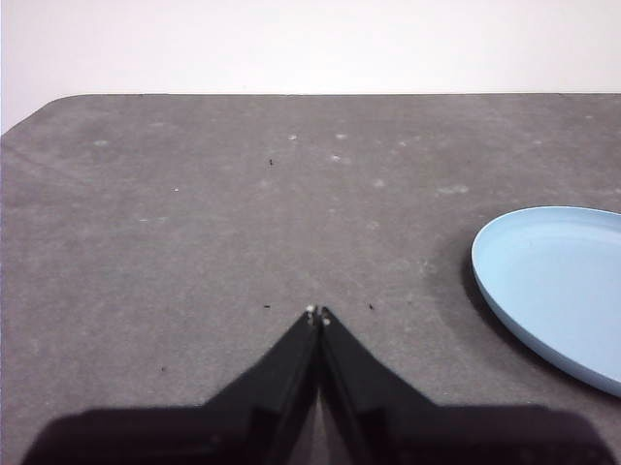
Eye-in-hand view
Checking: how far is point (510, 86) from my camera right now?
approx. 77.6 centimeters
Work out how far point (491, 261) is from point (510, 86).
approx. 55.1 centimeters
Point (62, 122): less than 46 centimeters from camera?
no
